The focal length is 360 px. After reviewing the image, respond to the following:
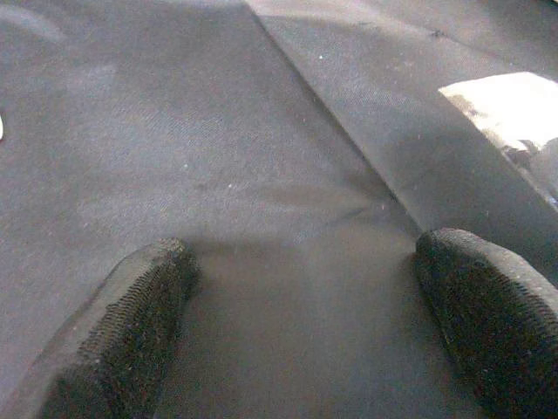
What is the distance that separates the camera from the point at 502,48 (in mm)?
175

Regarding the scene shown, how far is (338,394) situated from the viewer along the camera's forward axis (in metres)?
0.085

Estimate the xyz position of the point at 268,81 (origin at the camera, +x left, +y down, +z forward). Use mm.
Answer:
(5, -54, 153)

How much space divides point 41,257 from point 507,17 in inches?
9.51

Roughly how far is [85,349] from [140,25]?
165 millimetres

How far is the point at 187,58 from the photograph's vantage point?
0.162 meters

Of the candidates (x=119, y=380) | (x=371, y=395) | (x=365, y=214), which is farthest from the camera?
(x=365, y=214)

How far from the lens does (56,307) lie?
0.304 feet

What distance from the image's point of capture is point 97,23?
173 millimetres

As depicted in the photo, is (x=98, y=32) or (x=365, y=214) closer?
(x=365, y=214)

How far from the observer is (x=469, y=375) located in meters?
0.074

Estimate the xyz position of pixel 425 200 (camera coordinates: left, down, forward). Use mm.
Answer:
(-49, -2, 121)

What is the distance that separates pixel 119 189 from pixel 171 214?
2.0 cm

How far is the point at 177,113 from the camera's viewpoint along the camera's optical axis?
139 mm

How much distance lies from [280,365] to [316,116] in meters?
0.094

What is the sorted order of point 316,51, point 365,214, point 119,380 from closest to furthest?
point 119,380 → point 365,214 → point 316,51

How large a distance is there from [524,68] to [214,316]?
0.577 feet

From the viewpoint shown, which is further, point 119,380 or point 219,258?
point 219,258

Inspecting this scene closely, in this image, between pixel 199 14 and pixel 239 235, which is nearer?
pixel 239 235

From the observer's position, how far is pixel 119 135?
5.11 inches

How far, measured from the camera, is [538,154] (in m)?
0.126

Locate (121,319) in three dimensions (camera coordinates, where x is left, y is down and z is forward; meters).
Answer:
(0.029, 0.020, 0.064)
